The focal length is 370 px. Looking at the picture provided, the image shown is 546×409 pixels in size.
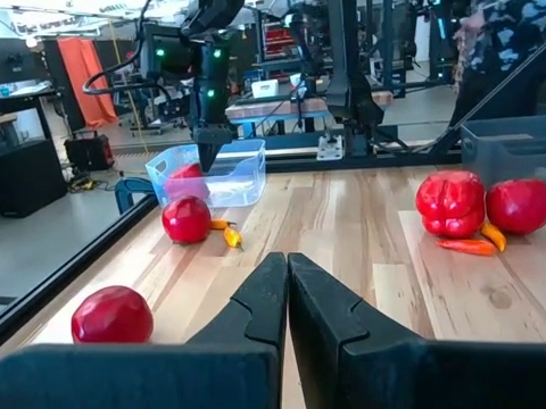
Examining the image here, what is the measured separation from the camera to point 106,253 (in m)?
0.511

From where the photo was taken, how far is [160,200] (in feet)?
2.156

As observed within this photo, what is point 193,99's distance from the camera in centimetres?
55.7

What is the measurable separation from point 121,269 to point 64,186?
11.988ft

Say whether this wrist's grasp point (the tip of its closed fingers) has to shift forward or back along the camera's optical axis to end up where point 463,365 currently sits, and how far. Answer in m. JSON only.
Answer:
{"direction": "back", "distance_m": 0.073}

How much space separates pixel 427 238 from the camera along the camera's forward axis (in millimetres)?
464

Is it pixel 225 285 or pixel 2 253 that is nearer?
pixel 225 285

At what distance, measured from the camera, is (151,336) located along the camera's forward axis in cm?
34.4

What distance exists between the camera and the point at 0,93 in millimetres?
3457

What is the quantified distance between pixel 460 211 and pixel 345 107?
1.059 feet

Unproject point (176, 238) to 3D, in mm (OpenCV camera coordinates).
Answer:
(-131, 45, 494)

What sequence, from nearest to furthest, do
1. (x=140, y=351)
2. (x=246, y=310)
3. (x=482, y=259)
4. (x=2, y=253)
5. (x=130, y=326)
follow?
(x=140, y=351), (x=246, y=310), (x=130, y=326), (x=482, y=259), (x=2, y=253)

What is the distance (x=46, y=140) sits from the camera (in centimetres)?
339.2

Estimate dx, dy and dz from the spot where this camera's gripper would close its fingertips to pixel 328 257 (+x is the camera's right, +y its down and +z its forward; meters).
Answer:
(0.061, 0.043, 0.334)

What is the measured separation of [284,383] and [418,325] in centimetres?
12.9

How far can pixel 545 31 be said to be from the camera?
657mm

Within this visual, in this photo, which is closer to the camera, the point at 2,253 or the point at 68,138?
the point at 2,253

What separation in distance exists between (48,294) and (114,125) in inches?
225.33

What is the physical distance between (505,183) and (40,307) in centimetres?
56.3

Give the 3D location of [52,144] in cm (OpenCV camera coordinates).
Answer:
(-213.6, -58.0, 345.7)

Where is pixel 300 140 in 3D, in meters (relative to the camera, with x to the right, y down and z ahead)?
(0.116, -0.273, 1.576)

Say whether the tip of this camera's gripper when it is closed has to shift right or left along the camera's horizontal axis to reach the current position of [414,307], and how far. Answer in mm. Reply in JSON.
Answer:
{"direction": "right", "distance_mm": 127}

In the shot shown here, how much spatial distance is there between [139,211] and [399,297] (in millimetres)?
437

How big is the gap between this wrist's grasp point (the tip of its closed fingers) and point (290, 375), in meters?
0.213

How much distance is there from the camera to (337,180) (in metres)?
0.690

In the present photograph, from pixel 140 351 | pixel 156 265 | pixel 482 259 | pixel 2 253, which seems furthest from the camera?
pixel 2 253

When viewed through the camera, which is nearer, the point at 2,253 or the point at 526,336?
the point at 526,336
